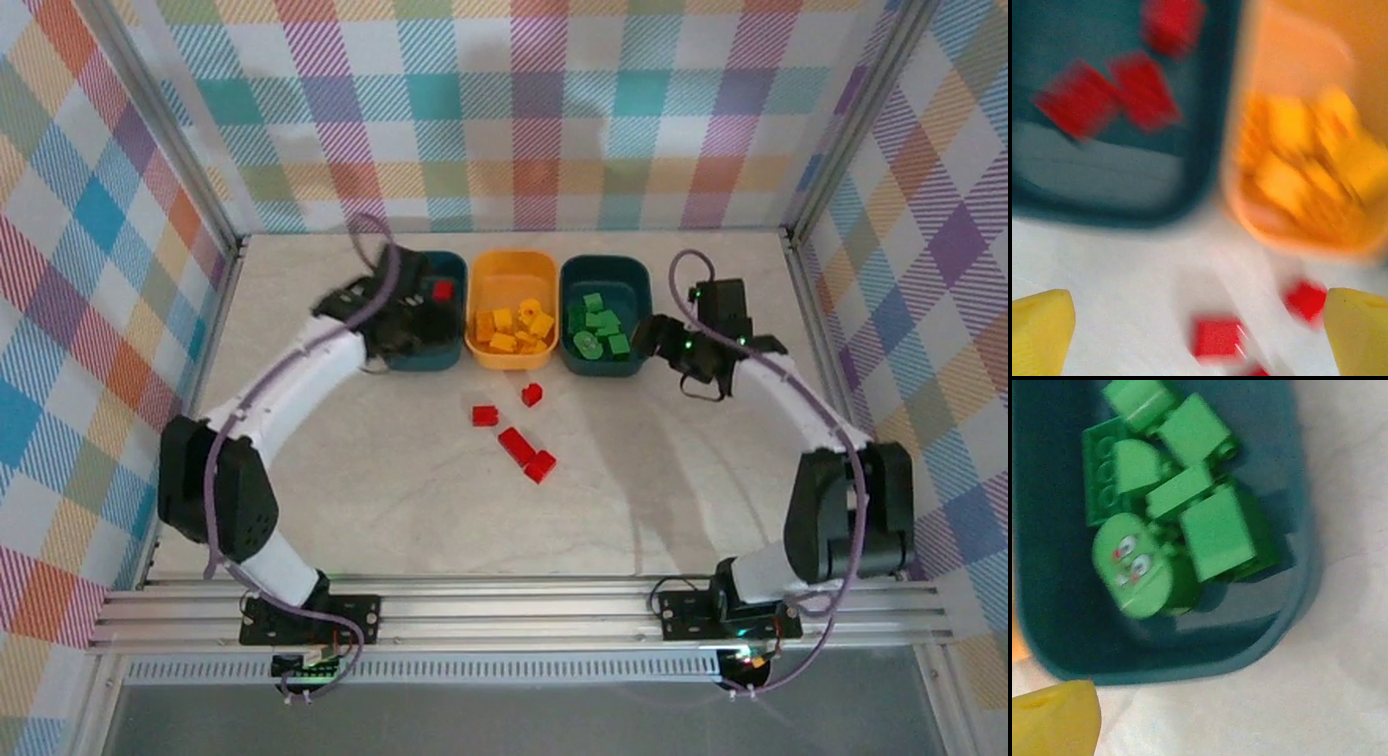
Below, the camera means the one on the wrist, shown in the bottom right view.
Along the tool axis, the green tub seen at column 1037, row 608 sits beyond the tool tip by 4.4 inches.
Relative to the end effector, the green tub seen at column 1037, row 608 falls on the left.
